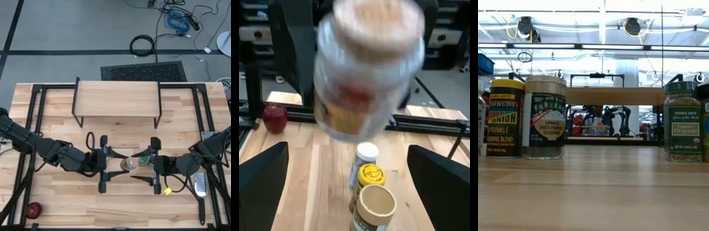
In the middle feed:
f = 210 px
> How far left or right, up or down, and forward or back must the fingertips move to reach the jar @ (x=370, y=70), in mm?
right: 3 millimeters; up: 46 millimeters; back: 27 millimeters
